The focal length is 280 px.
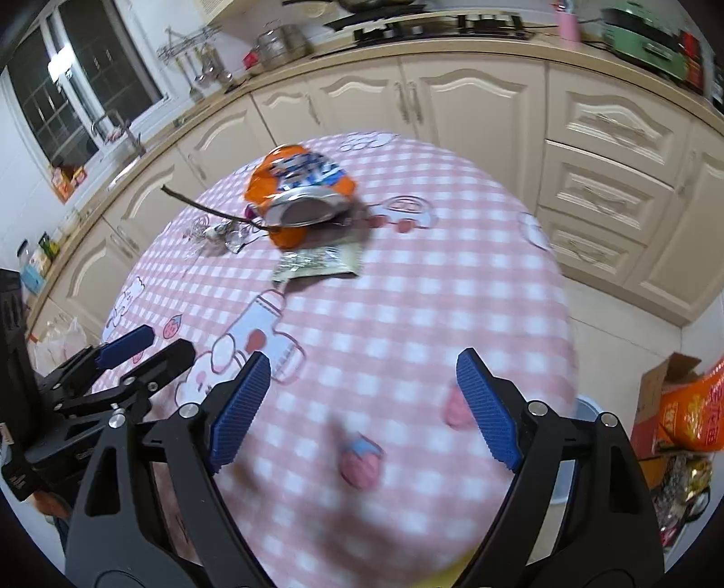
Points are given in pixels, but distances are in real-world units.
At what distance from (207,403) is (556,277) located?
20.5 cm

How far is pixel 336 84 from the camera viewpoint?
0.786 metres

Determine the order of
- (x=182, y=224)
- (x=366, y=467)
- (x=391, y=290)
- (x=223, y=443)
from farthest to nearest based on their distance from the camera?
(x=182, y=224)
(x=391, y=290)
(x=366, y=467)
(x=223, y=443)

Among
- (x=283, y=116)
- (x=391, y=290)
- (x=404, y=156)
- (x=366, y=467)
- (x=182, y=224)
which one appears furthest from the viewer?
(x=283, y=116)

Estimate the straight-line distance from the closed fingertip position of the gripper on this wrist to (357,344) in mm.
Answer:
45

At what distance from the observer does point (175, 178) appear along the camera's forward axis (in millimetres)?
922

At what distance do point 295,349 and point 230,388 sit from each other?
10.4 cm

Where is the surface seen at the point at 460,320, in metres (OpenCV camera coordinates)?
(0.059, 0.026, 0.162)

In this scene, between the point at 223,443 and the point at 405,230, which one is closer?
the point at 223,443

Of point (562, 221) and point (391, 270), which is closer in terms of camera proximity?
point (391, 270)

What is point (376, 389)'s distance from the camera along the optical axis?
15.2cm

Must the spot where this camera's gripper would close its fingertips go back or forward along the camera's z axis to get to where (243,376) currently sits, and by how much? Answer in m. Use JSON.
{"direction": "back", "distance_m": 0.043}

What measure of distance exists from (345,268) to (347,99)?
861 mm

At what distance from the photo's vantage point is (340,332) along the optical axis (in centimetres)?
18.3

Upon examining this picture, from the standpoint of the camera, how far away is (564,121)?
467 mm

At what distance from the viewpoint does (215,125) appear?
0.974 metres

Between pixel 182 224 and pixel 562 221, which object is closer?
pixel 182 224

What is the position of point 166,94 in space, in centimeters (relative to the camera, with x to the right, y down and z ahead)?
(-118.8, -111.3, 108.3)

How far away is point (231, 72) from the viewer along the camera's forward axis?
4.280 feet

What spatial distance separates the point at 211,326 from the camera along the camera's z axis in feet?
0.726

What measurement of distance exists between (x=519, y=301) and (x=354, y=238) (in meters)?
0.140

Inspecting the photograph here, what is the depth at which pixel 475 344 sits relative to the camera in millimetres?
150

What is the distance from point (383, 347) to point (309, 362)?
0.163 ft

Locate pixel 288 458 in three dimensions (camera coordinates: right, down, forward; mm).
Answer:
(-45, 107, 137)

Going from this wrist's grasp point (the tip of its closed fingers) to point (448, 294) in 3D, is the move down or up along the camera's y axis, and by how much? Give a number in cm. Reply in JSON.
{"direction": "up", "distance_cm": 2.7}

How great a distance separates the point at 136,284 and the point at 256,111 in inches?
44.59

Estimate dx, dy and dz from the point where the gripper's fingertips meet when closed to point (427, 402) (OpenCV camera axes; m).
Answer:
(0.033, 0.031, 0.010)
